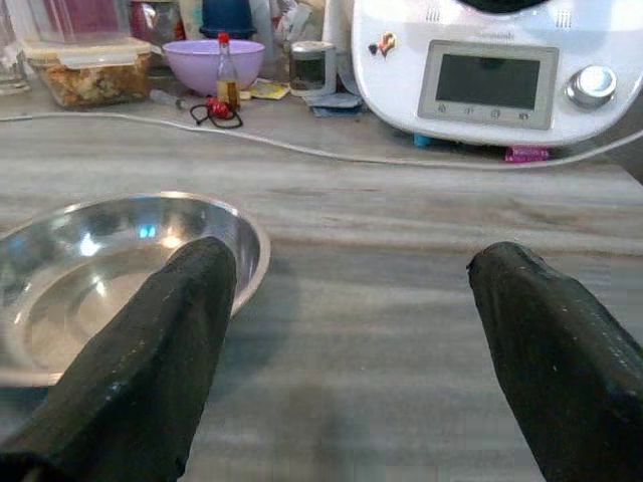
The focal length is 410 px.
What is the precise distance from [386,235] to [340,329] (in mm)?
92

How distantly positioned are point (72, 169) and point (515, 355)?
0.372 m

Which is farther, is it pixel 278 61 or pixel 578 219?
pixel 278 61

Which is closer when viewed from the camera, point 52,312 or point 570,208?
point 52,312

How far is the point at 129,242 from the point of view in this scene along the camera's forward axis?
23.9 centimetres

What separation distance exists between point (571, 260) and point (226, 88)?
0.407 metres

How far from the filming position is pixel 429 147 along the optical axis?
0.411 meters

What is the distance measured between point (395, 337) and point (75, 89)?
0.493 m

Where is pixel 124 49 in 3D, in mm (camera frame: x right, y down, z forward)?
(-234, -221, 485)

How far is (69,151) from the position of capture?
38.1 cm

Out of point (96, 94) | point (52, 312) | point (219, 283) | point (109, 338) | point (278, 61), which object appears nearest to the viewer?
point (109, 338)

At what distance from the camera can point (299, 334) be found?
0.617 ft

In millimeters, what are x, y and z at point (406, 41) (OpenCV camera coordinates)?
(86, -194, 408)

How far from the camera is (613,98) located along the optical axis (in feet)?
1.172

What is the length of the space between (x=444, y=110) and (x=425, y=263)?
209 mm

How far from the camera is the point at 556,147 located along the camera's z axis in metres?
0.371

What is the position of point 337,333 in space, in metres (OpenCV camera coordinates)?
(0.008, 0.046, 0.189)

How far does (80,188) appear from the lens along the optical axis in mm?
314

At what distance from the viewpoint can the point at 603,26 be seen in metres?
0.368

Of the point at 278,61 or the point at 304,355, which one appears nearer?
the point at 304,355

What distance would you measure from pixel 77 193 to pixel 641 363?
34.1cm

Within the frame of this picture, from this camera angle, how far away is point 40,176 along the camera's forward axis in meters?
0.332

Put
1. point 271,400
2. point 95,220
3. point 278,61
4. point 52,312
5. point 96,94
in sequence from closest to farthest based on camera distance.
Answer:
1. point 271,400
2. point 52,312
3. point 95,220
4. point 96,94
5. point 278,61
